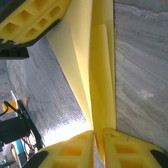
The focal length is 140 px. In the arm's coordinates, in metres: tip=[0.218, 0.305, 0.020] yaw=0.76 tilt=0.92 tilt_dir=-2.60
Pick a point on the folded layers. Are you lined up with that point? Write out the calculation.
Folded layers: pixel (99, 70)
Spot straight below the gripper: (100, 135)
Error right in the picture ≈ -0.003 m
Error up in the picture ≈ 0.044 m
Picture right, in the arm's axes = (cos(yaw), sin(yaw)) = (cos(0.76), sin(0.76)) = (0.725, 0.689)
Picture up, in the arm's axes = (-sin(yaw), cos(yaw)) = (-0.689, 0.725)
Move = error right · picture right + error up · picture up = -0.003 · (0.725, 0.689) + 0.044 · (-0.689, 0.725) = (-0.032, 0.030) m
Target = tip + move = (0.218, 0.305) + (-0.032, 0.030) = (0.186, 0.335) m
Length of the move = √((-0.032)² + 0.030²) = 0.044 m
Lined up (within 0.02 m)? 0.044 ≥ 0.02, so no
